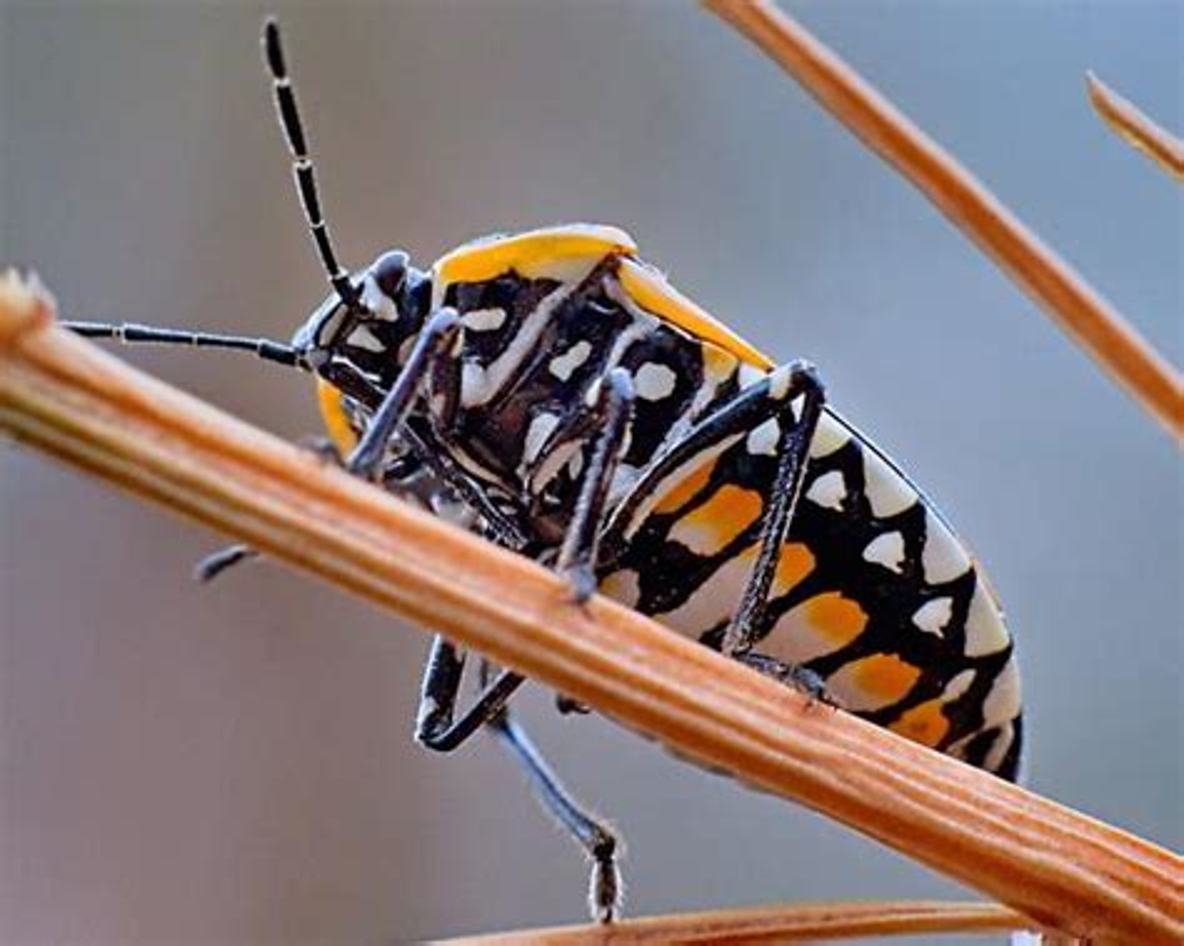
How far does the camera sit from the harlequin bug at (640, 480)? Around 0.03 m.
